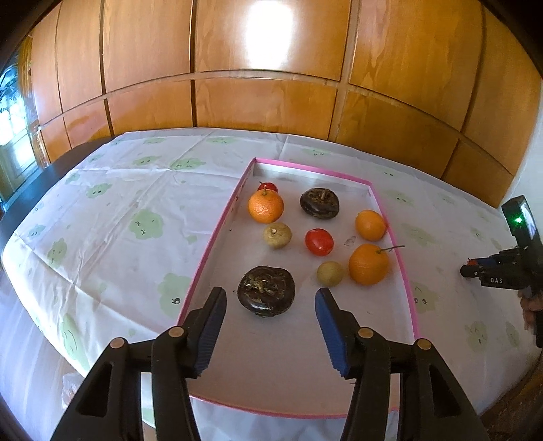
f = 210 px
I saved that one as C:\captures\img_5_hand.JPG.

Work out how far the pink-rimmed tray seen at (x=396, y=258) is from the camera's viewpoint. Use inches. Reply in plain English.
Roughly 7.5 inches from the viewpoint.
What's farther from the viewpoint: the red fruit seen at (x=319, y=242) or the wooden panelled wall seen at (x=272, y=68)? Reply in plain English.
The wooden panelled wall lies farther out.
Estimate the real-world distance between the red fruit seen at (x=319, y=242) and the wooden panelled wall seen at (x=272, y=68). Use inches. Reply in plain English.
Best guess: 17.4 inches.
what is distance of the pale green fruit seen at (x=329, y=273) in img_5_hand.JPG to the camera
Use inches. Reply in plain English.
It's about 7.0 inches away.
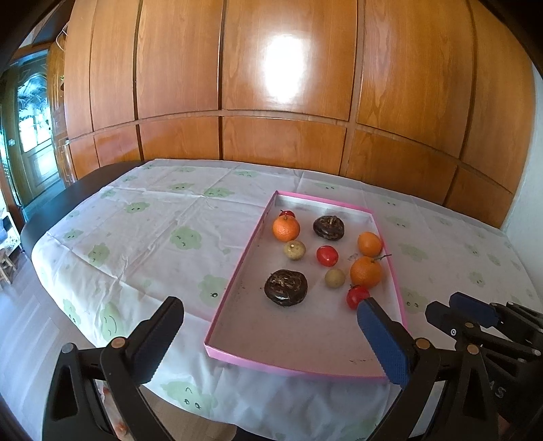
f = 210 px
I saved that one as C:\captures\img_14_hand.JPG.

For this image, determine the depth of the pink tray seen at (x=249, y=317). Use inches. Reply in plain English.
It's 8.0 inches away.
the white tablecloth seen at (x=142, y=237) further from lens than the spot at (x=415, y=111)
no
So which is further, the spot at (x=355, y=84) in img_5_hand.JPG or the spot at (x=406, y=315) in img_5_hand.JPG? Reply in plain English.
Farther: the spot at (x=355, y=84) in img_5_hand.JPG
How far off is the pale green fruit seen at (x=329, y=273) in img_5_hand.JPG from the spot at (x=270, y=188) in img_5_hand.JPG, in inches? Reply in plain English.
Around 5.1 inches, point to point.
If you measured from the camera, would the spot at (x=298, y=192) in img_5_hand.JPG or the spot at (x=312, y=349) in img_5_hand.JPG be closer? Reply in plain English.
That's the spot at (x=312, y=349) in img_5_hand.JPG.
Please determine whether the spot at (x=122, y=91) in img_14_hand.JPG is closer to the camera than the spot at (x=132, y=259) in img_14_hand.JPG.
no
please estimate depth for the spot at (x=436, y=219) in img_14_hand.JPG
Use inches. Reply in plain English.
About 16.5 inches from the camera.
